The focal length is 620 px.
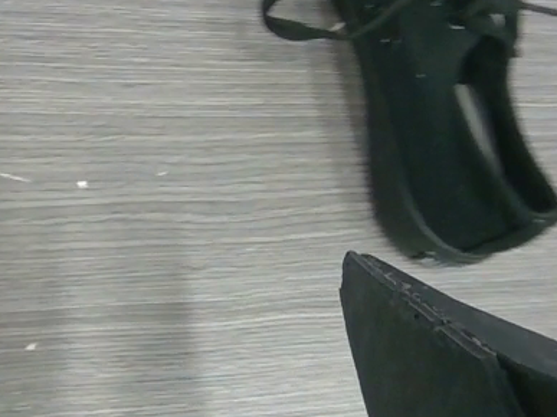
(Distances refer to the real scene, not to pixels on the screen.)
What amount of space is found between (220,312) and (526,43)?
24.1cm

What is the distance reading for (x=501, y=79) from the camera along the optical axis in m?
0.305

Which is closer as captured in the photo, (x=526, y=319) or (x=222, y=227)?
(x=222, y=227)

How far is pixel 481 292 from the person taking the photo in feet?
1.065

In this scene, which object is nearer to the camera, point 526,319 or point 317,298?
point 317,298

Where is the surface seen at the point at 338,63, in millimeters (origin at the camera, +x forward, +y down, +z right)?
(332, -76, 30)

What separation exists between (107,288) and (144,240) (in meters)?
0.027

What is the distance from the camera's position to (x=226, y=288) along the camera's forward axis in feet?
0.914

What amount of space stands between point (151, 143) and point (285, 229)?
74mm

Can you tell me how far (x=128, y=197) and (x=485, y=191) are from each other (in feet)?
0.490

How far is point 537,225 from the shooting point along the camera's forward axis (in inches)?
11.38

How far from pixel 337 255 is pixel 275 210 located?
0.036 metres

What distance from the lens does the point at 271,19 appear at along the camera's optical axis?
289 mm

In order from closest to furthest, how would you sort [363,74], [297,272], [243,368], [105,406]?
[105,406], [243,368], [297,272], [363,74]

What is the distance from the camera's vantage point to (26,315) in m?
0.244

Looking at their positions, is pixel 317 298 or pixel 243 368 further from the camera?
pixel 317 298

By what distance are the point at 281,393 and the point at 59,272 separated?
109 millimetres

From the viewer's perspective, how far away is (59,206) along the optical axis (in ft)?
0.855

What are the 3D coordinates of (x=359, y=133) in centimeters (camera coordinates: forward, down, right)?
(32.4, -3.8, 3.9)

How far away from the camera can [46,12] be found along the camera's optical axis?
282mm

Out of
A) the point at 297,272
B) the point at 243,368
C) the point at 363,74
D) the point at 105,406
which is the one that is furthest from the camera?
the point at 363,74

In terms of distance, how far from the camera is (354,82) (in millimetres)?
332

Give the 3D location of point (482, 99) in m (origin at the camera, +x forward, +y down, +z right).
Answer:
(0.302, -0.050, 0.091)
